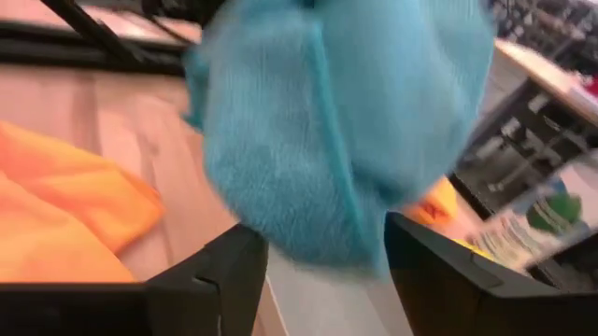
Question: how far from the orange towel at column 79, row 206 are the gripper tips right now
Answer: approximately 256 mm

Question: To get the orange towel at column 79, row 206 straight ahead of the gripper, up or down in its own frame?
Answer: down

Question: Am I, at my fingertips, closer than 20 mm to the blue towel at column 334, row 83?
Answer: no

